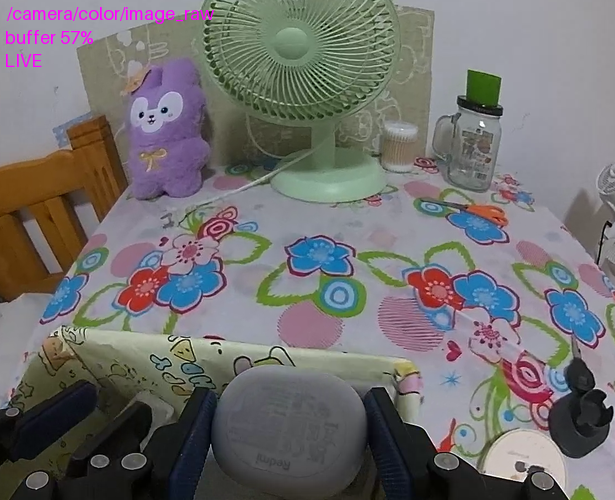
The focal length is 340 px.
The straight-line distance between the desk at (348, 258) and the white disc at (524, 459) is 9.6 in.
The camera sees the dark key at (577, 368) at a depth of 8.5 in.
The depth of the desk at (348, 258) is 13.4 in.
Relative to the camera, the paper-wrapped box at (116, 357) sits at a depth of 5.9 in.
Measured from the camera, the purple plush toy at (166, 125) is 17.3 in away.
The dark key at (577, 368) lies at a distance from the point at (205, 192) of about 20.1 in.
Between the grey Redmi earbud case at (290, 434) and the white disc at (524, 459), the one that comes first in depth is the grey Redmi earbud case.
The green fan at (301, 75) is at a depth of 12.6 in.
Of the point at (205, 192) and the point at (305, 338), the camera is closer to the point at (305, 338).
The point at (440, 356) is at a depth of 9.6 in.
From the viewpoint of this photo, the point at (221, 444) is 3.6 in away.
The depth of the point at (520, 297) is 11.6 in.
